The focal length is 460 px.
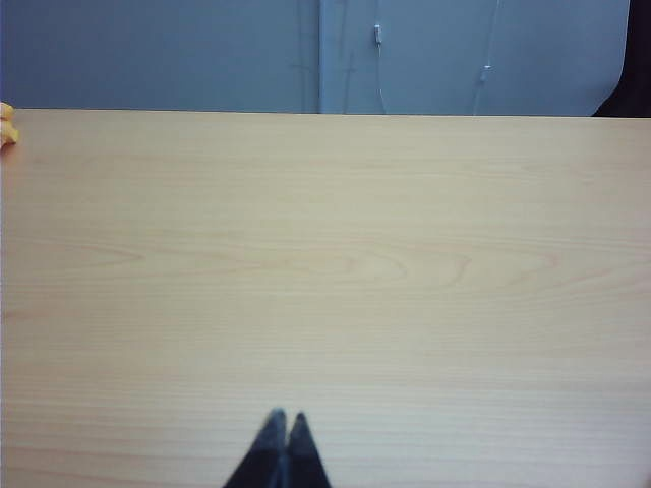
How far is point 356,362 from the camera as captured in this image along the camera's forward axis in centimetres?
29.7

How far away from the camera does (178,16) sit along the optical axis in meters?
1.941

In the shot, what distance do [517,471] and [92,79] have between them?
7.739 feet

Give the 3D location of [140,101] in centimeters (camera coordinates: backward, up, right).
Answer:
(-214.2, 66.5, -89.2)

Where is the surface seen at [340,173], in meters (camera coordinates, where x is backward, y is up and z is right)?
(-0.540, 0.084, 0.007)

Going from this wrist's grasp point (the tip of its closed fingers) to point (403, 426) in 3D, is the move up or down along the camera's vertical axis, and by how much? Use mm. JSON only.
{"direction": "down", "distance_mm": 62}

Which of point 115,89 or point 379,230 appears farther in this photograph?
point 115,89

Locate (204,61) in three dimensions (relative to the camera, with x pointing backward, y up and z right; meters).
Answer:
(-2.038, 0.808, -0.567)

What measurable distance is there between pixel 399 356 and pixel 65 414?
0.202 m

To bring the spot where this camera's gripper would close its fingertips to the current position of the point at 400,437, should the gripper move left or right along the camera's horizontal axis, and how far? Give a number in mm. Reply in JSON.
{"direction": "right", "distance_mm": 45}

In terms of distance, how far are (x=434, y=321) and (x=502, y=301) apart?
5.8 cm

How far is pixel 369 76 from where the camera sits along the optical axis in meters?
2.043

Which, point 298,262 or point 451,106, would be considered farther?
point 451,106

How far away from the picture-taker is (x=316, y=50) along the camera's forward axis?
1997 millimetres

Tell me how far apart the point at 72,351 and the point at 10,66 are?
233.2 centimetres

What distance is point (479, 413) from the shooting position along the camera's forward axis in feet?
0.855

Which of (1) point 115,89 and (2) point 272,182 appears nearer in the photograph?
(2) point 272,182

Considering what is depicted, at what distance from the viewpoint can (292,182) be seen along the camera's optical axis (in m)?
0.519

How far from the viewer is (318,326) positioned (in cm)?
32.5

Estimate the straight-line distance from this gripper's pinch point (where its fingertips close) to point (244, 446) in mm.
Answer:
174

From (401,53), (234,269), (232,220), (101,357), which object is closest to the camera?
(101,357)

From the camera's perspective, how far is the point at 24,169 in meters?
0.549

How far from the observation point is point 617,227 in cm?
43.9

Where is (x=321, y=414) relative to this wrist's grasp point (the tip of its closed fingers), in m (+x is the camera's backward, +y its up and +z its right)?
(-0.170, -0.059, 0.002)

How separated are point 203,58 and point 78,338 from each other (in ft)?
6.453

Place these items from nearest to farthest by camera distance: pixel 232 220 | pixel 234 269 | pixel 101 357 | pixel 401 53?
pixel 101 357, pixel 234 269, pixel 232 220, pixel 401 53

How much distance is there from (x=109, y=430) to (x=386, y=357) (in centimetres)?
16.7
